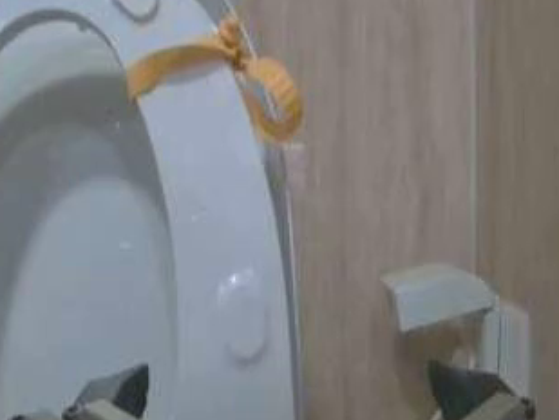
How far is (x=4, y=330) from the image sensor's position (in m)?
0.469

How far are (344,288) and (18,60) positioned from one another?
0.482 meters

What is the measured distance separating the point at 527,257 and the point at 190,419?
0.472 m

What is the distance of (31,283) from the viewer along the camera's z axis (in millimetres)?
475

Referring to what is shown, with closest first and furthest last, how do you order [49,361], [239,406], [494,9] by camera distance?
[239,406] < [49,361] < [494,9]

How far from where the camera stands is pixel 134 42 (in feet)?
1.402

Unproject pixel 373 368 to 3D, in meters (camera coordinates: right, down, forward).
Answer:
(0.128, 0.161, 0.798)

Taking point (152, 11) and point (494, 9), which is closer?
point (152, 11)

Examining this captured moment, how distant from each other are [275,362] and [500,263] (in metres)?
0.469

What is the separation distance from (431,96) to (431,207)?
4.66 inches

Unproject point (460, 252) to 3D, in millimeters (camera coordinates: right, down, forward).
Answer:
(251, 44, 817)

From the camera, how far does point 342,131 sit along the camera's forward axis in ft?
2.692

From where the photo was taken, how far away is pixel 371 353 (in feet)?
2.621

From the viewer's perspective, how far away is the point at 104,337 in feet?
1.546

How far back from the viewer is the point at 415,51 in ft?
2.745

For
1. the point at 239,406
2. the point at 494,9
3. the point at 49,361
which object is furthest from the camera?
the point at 494,9

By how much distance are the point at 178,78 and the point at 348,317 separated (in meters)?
0.451

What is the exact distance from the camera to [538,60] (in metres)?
0.670

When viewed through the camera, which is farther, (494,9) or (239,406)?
(494,9)

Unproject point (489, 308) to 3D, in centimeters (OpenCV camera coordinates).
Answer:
(24.2, 8.5, 67.7)

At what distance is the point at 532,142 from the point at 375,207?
217 millimetres

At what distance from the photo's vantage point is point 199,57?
16.72 inches

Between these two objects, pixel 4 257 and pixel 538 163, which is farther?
pixel 538 163
